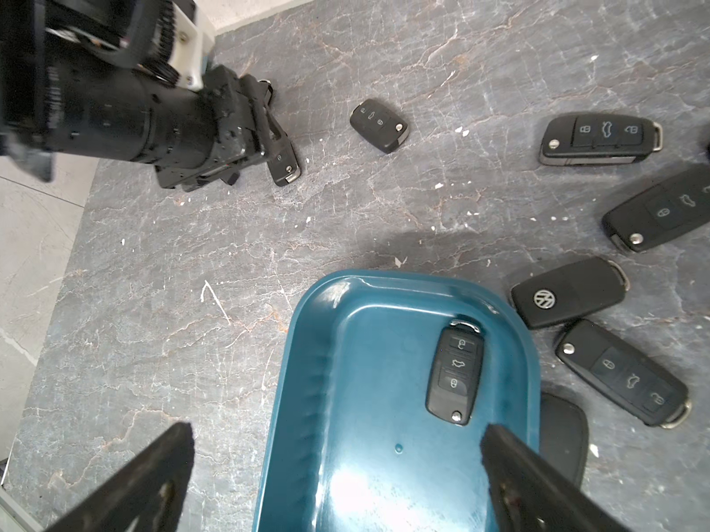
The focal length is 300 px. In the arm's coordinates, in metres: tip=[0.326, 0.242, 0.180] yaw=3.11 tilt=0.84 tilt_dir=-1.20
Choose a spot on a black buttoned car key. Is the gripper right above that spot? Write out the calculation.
Black buttoned car key: pixel (456, 366)
Where the gripper would land: (423, 393)
Offset right in the image ≈ 0.026 m
Offset up in the image ≈ 0.019 m
Image right, in the arm's axes = (cos(yaw), sin(yaw)) = (cos(3.11), sin(3.11)) = (-1.000, 0.032)
Image up, in the arm's axes = (-sin(yaw), cos(yaw)) = (-0.032, -1.000)
Move = offset right · image right + offset up · image up = 0.026 · (-1.000, 0.032) + 0.019 · (-0.032, -1.000) = (-0.027, -0.018) m
New position = tip + move = (0.326, 0.242) + (-0.027, -0.018) = (0.299, 0.224) m
Length of the move = √((-0.027)² + (-0.018)²) = 0.032 m
Lined up (within 0.02 m)? 0.032 ≥ 0.02, so no
